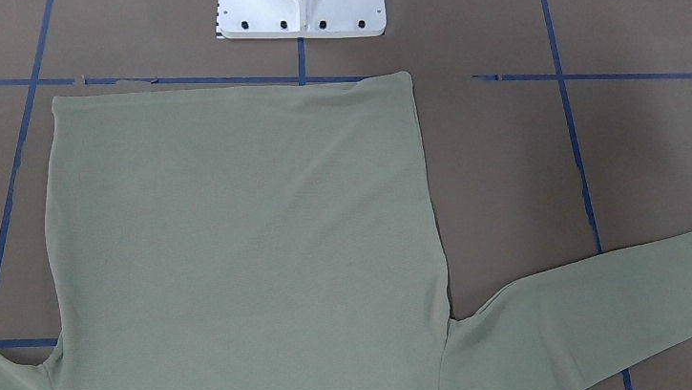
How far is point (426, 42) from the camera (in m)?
1.037
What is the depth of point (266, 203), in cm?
90.4
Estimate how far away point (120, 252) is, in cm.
86.4
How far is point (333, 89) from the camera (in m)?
0.981
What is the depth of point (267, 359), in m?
0.813
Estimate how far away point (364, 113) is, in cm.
97.1
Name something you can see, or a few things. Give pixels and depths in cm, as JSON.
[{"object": "olive green long-sleeve shirt", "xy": [260, 354], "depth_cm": 81.4}]
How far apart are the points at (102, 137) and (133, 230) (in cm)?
15.8
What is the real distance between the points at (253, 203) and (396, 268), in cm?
21.5
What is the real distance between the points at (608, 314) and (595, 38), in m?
0.473
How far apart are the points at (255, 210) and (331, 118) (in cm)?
18.5
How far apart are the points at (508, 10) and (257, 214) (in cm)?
54.3
